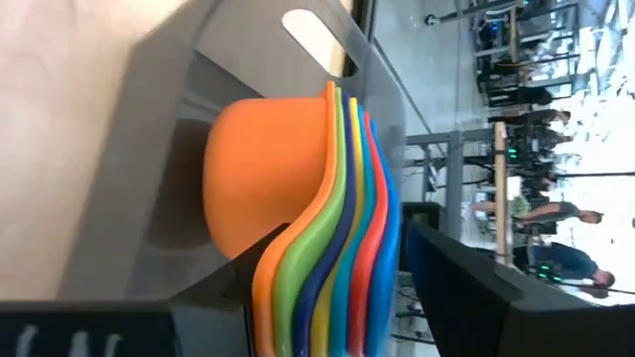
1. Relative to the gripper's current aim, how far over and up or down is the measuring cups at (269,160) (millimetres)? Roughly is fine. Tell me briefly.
29 millimetres left and 20 millimetres up, then it's aligned.
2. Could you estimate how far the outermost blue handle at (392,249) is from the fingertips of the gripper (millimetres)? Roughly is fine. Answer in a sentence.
It measures 24 millimetres.
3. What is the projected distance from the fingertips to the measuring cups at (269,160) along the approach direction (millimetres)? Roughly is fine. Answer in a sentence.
That'd be 20 millimetres.
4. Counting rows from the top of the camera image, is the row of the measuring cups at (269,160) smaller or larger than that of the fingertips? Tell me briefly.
The row number is smaller for the measuring cups at (269,160).
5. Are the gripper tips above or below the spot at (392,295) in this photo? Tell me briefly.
In the photo, the gripper tips are above the spot at (392,295).
